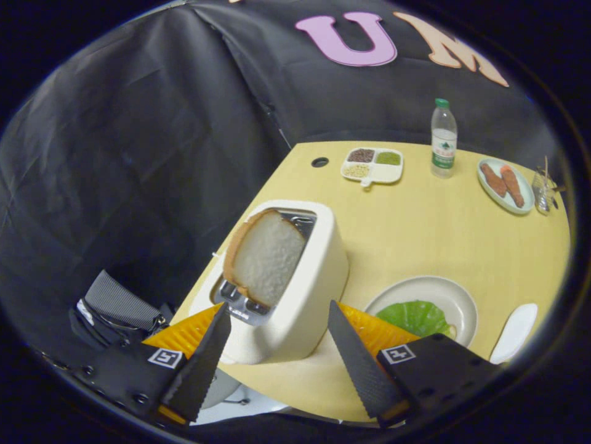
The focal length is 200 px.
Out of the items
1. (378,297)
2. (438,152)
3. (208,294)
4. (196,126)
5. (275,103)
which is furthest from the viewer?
(275,103)

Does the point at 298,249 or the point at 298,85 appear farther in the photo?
the point at 298,85

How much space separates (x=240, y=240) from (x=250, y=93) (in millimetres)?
803

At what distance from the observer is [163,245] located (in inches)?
23.51

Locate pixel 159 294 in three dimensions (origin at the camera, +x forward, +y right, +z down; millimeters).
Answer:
(611, -531, 322)

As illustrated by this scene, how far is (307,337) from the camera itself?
0.205 meters

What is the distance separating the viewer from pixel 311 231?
21.8 centimetres

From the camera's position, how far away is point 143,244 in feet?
1.750

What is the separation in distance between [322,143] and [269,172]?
276mm

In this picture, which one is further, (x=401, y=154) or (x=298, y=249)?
(x=401, y=154)

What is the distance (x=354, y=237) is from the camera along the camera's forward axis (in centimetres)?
39.3

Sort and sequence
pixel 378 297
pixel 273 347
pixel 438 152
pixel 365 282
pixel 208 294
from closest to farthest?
pixel 273 347, pixel 208 294, pixel 378 297, pixel 365 282, pixel 438 152

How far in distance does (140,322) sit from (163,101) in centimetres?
94.5

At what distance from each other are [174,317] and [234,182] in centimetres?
59.3

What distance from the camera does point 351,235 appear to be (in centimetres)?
39.7

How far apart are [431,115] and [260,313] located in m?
0.819

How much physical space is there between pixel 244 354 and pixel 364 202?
415 millimetres

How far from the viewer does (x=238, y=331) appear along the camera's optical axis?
159 mm

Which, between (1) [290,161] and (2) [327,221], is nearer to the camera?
(2) [327,221]

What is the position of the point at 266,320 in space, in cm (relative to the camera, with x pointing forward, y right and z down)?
(16.1, -2.5, 10.2)

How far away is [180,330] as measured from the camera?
3.42 inches

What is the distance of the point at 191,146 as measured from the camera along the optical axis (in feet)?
1.904

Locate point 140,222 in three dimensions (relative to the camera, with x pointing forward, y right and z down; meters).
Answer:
(0.514, -0.498, -0.005)
